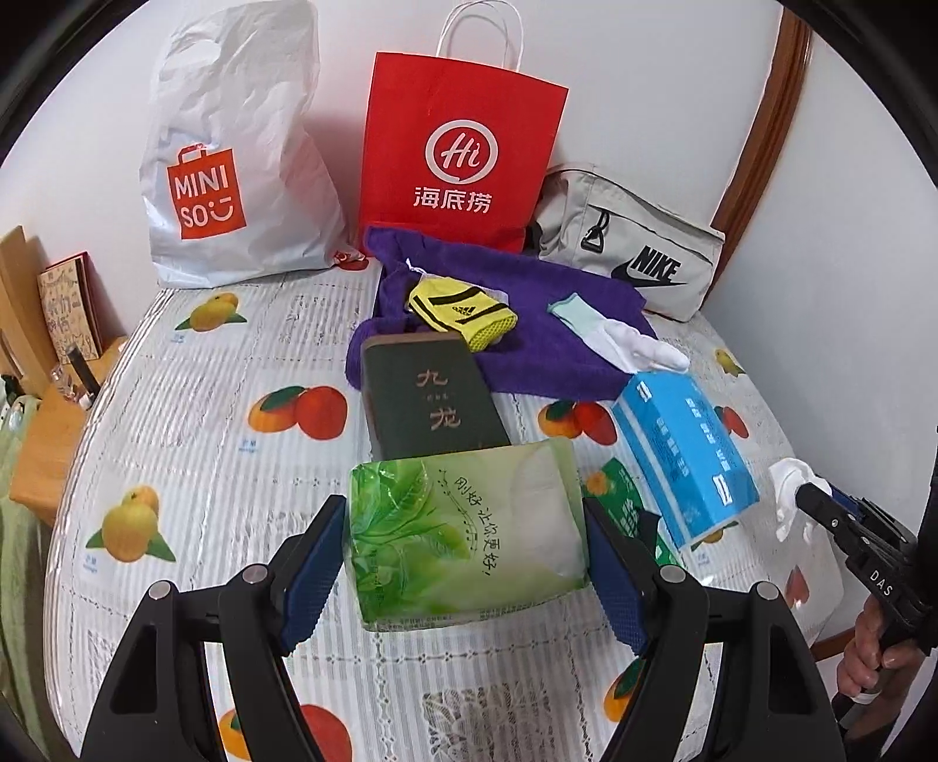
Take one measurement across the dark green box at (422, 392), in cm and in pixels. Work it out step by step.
True span ≈ 8.2 cm
Edges: (362, 400), (486, 385)
Span in the image = sqrt((486 - 362)^2 + (400 - 385)^2) = 125 px
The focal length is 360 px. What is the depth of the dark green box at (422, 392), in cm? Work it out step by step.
Distance = focal length * true span / span in the image = 360 * 8.2 / 125 = 23.6 cm
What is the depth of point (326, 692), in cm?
14.9
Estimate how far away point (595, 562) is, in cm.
9.4
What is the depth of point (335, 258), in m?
0.405
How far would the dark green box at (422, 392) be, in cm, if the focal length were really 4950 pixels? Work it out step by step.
Distance = focal length * true span / span in the image = 4950 * 8.2 / 125 = 324.7 cm
